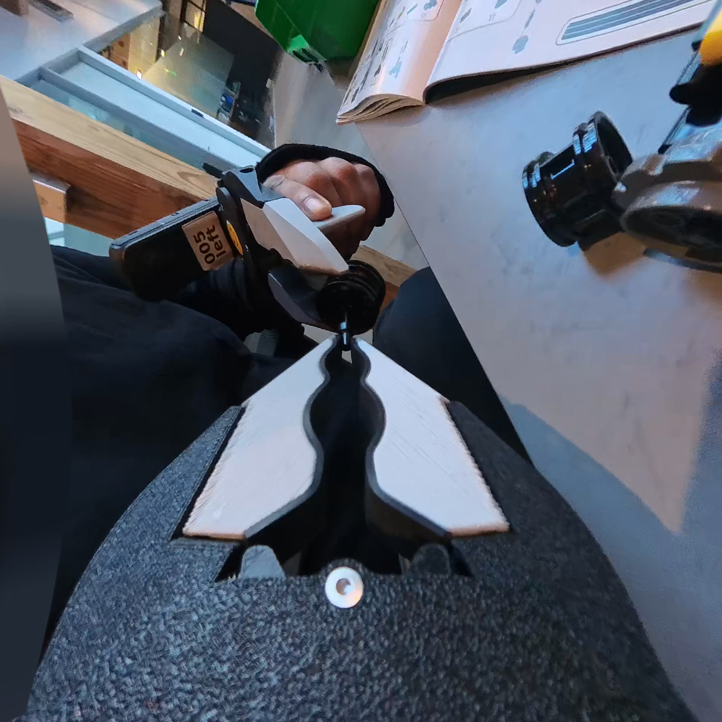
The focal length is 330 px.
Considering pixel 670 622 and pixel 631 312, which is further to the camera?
pixel 631 312

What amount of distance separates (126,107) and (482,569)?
501.2 cm

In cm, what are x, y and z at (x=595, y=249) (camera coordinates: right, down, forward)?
(7.7, -3.6, 11.6)

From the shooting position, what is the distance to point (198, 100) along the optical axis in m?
4.550

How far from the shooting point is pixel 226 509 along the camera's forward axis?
0.212 ft

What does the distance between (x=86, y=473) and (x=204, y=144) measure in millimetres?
4780

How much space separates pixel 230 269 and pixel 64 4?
6.214 meters

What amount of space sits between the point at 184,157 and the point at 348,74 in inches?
176.97

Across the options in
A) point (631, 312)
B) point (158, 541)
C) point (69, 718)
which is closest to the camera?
point (69, 718)

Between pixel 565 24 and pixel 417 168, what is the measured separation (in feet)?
0.299

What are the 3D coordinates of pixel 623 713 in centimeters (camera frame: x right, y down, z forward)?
(3.1, 4.3, 4.0)

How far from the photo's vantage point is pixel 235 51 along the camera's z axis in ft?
15.517

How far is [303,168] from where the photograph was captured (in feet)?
0.739

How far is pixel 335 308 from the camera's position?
0.159 meters

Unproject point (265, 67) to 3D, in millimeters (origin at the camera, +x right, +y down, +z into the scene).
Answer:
(-1395, -4206, 4941)

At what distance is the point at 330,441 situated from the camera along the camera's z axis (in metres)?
0.259

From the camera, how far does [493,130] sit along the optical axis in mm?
171

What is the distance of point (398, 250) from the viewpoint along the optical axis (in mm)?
1510

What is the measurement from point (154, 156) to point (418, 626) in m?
1.015

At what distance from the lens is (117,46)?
434.1 cm

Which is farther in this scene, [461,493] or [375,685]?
[461,493]

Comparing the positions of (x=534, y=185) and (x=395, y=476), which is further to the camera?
(x=534, y=185)

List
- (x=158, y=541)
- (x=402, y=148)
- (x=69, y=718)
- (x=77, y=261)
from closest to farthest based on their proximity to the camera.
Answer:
(x=69, y=718)
(x=158, y=541)
(x=402, y=148)
(x=77, y=261)
